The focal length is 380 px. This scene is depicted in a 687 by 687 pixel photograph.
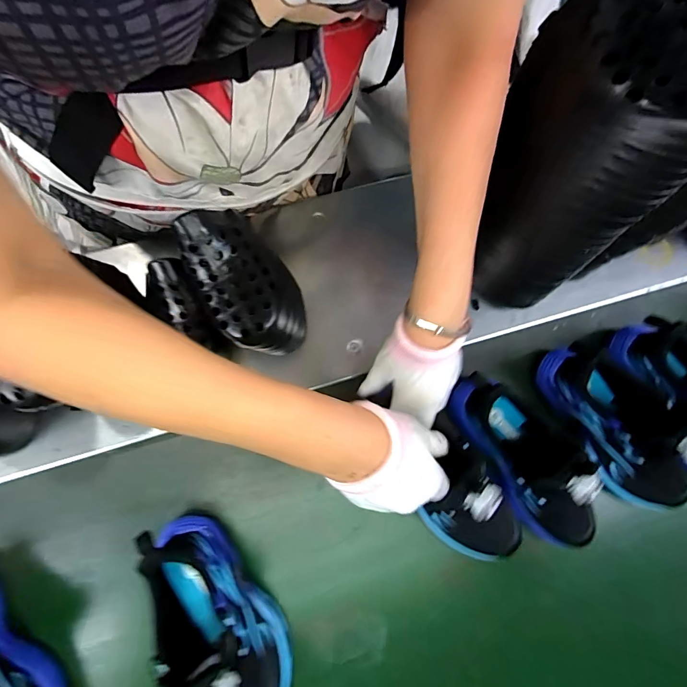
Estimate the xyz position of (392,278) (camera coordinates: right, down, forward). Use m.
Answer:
(0.078, -0.103, 0.613)

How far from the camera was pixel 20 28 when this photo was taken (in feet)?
0.46

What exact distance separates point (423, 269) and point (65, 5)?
248 mm

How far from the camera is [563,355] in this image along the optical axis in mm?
443

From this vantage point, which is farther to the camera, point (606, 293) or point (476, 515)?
point (606, 293)

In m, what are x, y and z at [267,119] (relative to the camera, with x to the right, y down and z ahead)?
(-0.056, -0.165, 0.282)

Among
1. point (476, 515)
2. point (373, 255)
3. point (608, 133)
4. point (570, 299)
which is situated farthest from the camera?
point (373, 255)

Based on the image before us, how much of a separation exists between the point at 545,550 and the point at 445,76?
20.38 inches

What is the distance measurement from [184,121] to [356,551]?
0.44m

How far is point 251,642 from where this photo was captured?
0.37 metres

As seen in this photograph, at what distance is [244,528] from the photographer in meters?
0.43

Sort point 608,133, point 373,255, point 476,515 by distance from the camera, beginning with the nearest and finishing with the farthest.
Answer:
1. point 608,133
2. point 476,515
3. point 373,255

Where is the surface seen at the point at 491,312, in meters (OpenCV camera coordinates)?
(0.187, -0.040, 0.483)

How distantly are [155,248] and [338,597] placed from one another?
47.1cm

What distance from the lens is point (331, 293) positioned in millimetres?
647

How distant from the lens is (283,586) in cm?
41.7

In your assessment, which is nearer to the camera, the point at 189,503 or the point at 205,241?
the point at 205,241

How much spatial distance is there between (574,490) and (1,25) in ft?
1.54

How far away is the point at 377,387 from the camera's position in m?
0.38

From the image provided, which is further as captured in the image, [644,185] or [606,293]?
[606,293]

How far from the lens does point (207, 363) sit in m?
0.21

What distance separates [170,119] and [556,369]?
0.45 metres

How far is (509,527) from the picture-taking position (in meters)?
0.39
